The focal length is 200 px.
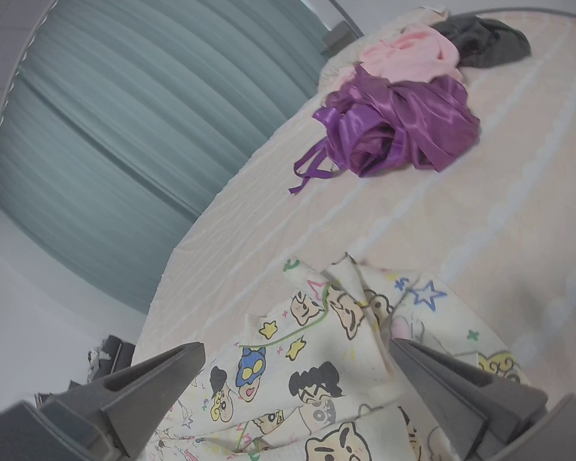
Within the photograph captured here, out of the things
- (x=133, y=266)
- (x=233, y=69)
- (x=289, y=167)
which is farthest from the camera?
(x=133, y=266)

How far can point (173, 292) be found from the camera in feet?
2.11

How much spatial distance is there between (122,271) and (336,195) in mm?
2279

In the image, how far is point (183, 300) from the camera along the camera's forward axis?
50.3cm

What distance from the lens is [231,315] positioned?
282 mm

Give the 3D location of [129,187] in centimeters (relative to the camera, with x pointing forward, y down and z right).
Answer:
(131.7, -36.0, -125.9)

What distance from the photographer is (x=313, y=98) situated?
0.93 metres

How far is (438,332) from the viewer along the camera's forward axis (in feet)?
0.32

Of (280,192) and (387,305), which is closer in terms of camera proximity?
(387,305)

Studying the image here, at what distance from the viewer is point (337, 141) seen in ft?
0.88

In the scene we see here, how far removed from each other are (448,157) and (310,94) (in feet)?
4.87

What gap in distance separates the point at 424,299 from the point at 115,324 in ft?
8.86

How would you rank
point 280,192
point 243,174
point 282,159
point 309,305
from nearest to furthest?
point 309,305 < point 280,192 < point 282,159 < point 243,174

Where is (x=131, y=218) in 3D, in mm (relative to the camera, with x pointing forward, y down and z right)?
(1429, -127, -1328)

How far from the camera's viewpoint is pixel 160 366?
0.183 ft

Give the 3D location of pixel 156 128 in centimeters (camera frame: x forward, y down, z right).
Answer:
(117.4, -73.8, -93.0)

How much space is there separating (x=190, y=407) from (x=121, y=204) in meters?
1.75

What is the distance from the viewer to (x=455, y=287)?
107 millimetres

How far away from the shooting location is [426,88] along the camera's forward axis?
154 millimetres

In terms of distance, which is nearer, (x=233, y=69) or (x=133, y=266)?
(x=233, y=69)

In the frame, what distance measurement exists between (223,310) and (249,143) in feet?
4.30

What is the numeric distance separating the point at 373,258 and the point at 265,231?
0.23 m
